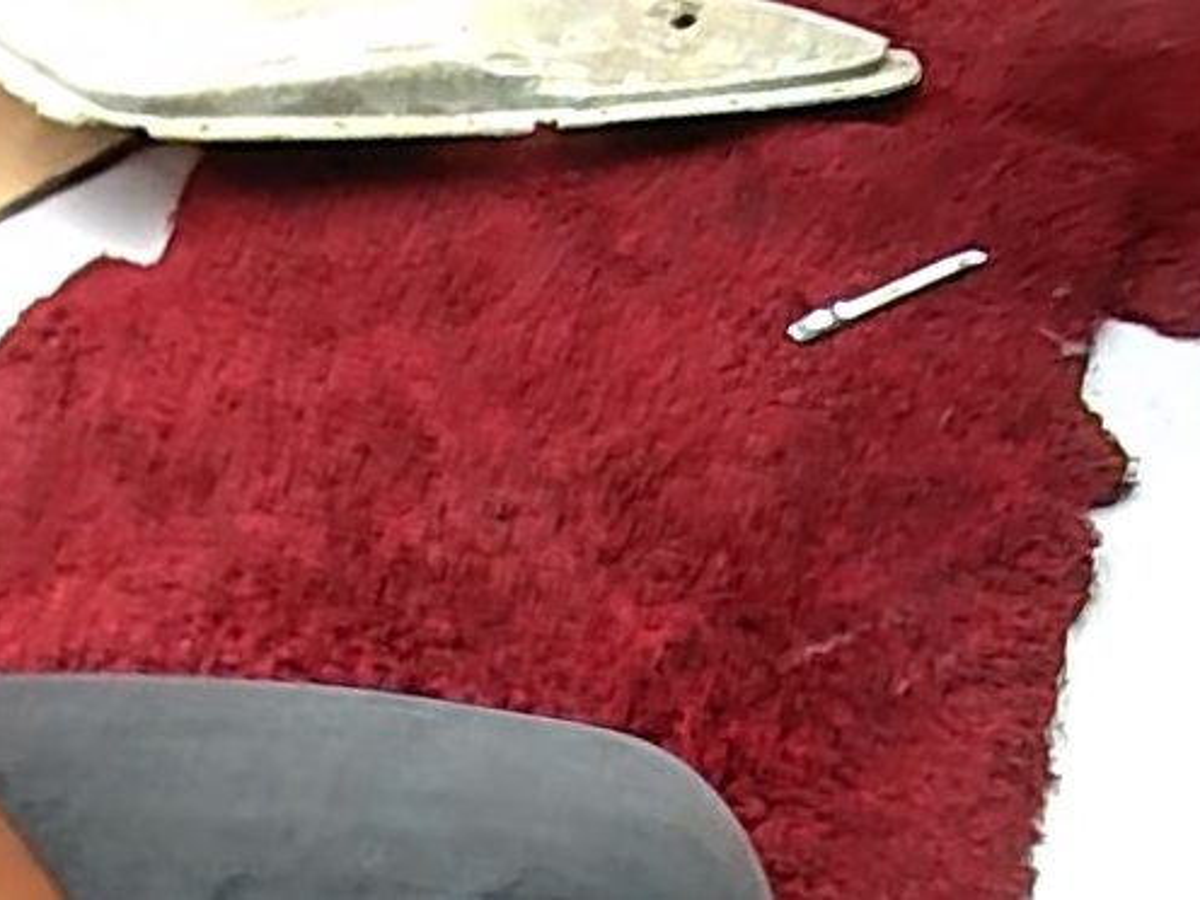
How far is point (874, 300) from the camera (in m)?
0.814
